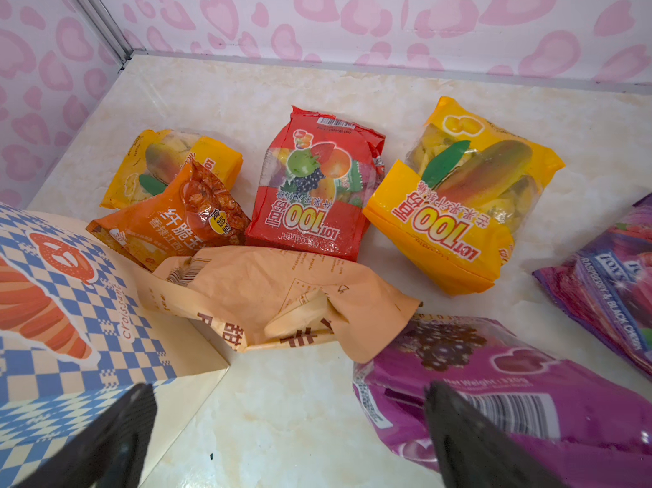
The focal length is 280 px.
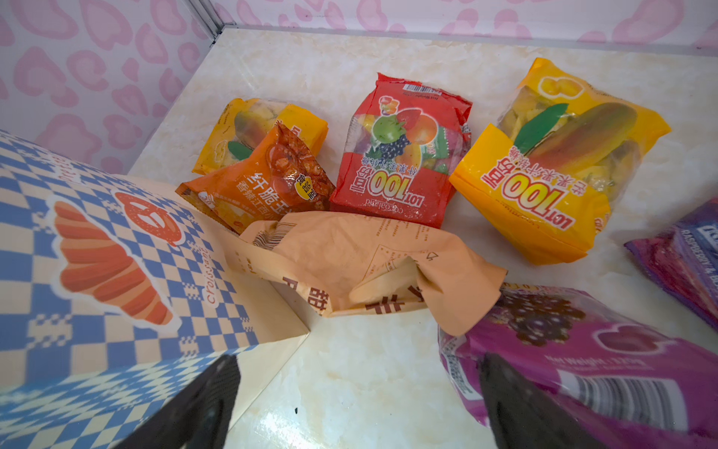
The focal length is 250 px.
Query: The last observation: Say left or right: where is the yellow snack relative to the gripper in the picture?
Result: Right.
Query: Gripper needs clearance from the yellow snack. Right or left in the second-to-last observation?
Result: Left.
